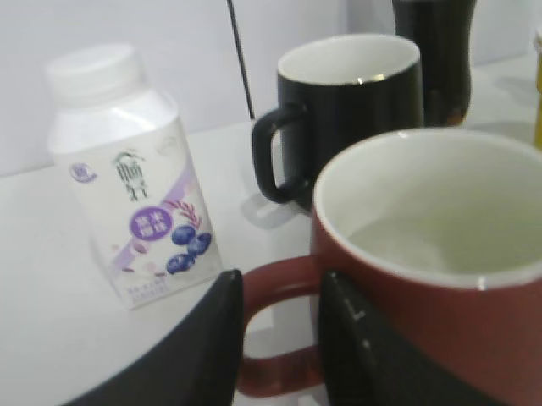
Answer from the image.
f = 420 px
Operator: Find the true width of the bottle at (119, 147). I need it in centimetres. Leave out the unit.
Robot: 5.2
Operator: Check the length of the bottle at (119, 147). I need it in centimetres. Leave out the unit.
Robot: 12.3
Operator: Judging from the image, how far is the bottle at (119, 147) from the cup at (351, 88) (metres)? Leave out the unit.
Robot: 0.112
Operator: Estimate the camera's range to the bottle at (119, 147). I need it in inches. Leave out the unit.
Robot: 6.8
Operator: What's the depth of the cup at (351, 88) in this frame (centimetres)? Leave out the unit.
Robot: 20.6
